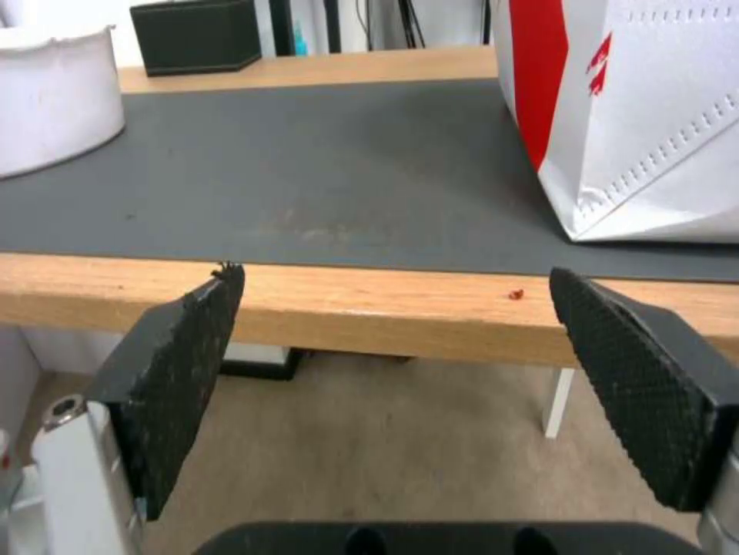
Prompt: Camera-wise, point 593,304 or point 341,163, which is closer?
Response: Point 593,304

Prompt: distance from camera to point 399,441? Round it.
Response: Approx. 110 cm

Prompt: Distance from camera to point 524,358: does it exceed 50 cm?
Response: Nope

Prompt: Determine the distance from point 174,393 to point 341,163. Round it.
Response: Approx. 30 cm

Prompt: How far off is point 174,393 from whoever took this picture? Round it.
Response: Approx. 8 cm

